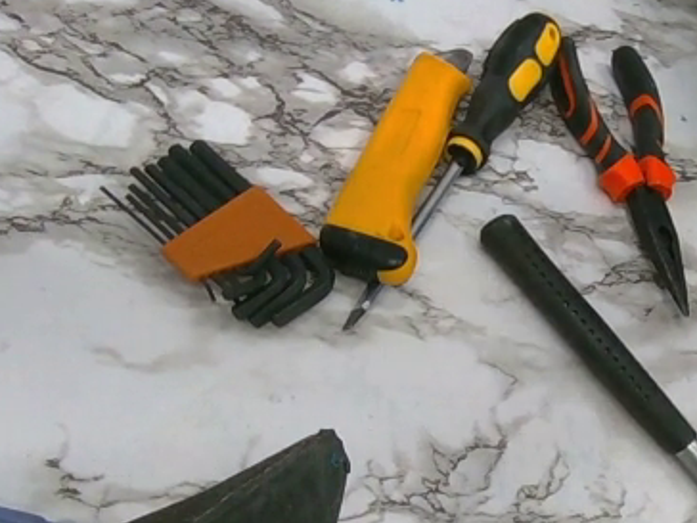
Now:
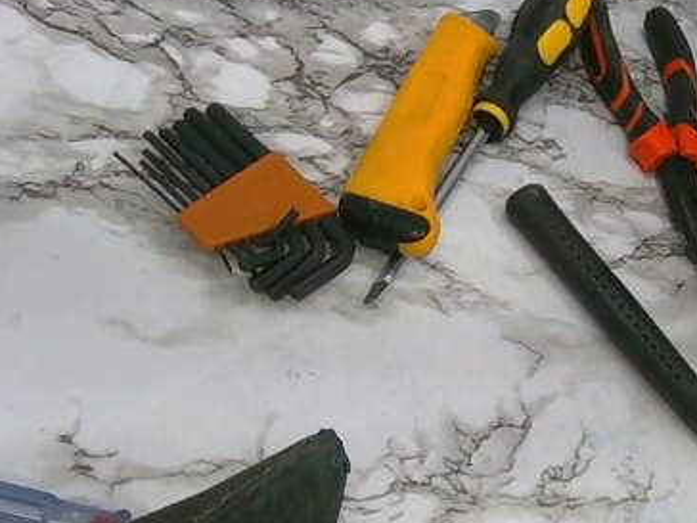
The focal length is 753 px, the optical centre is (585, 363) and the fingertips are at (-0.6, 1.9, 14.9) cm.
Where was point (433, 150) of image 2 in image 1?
[409, 183]
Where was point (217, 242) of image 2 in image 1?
[201, 272]
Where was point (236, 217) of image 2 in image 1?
[220, 248]
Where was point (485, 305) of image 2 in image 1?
[460, 330]
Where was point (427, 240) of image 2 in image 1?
[405, 268]
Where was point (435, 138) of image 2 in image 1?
[411, 172]
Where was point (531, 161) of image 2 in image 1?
[504, 193]
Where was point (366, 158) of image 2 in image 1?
[345, 190]
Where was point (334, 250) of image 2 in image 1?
[314, 278]
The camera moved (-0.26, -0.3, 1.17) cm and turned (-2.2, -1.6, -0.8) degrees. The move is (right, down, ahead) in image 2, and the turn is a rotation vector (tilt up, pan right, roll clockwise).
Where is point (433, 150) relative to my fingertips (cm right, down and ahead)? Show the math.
Match in image 1: (409, 183)
Lens distortion: small
Without the rotation = (409, 183) rotated by (2.2, 1.6, 0.8) degrees = (432, 151)
Disparity in x = 432 - 433 = -1 px, too small to triangulate
Depth ≈ 28.7 cm
Right of the camera = (x - centre x) × depth / focal length = (433 - 585) × 28.7 / 753 = -5.8 cm
Down from the camera = (y - centre y) × depth / focal length = (150 - 363) × 28.7 / 753 = -8.1 cm
Offset = (right, down, depth) - fingertips = (-5.8, -8.1, 28.7) - (-0.6, 1.9, 14.9) = (-5.2, -10.0, 13.8) cm
Between the fingers? no
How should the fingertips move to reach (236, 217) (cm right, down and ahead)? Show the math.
Match in image 1: (220, 248)
Lens distortion: small
Without the rotation = (220, 248) rotated by (2.2, 1.6, 0.8) degrees = (245, 215)
Disparity in x = 245 - 236 = 9 px, too small to triangulate
Depth ≈ 24.7 cm
Right of the camera ≈ -11.6 cm
Down from the camera ≈ -4.8 cm
Offset = (right, down, depth) - fingertips = (-11.6, -4.8, 24.7) - (-0.6, 1.9, 14.9) = (-11.0, -6.7, 9.8) cm
Between the fingers? no
